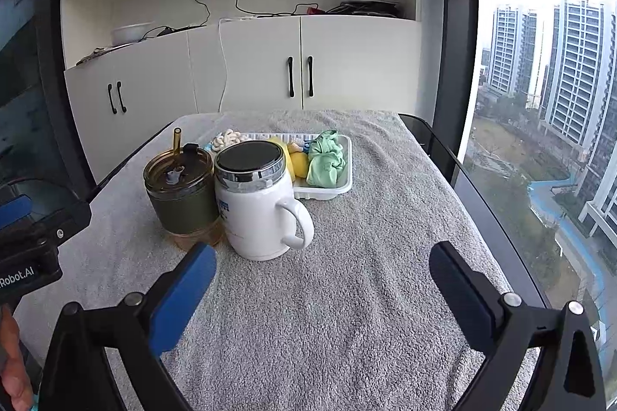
Compared with the yellow soft toy seen at [297, 163], is the straw seen at [177, 140] further right or left in the photo?
[A] left [B] right
=> [A] left
Imagine someone sliding the white tray seen at [345, 186] over to the straw seen at [177, 140]. Right or left, in the image?
[A] left [B] right
=> [A] left
Moving the straw seen at [177, 140] so it sits at the white tray seen at [345, 186]: farther from the camera, or closer to the camera?
[A] farther [B] closer
=> [A] farther
Is the white lidded mug seen at [261, 202] farther from the camera or closer to it than the yellow soft toy seen at [297, 163]?
[A] farther [B] closer
=> [B] closer
